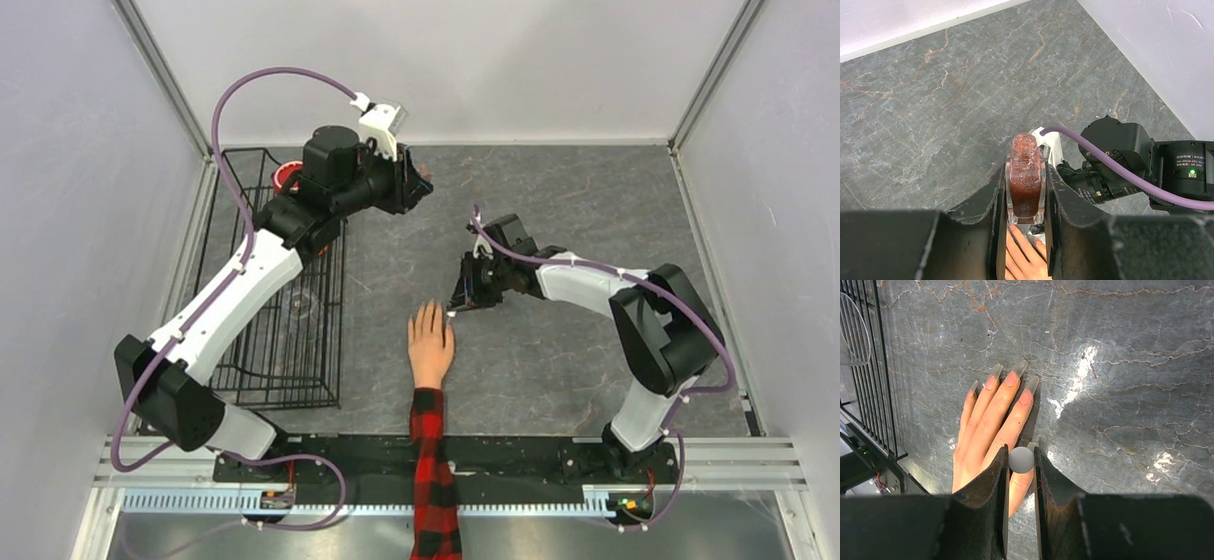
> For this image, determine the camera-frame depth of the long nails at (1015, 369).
16.9 cm.
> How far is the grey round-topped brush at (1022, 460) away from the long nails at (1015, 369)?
7.1 cm.
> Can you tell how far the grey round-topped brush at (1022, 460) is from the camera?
13.0 cm.
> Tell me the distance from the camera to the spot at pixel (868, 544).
3.1 cm.
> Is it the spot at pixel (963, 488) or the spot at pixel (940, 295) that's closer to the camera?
The spot at pixel (963, 488).
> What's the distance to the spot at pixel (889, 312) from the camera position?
24.9 cm.
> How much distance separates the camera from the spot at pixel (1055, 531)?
5.4 cm.
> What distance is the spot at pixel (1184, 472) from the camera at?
13.2 cm.
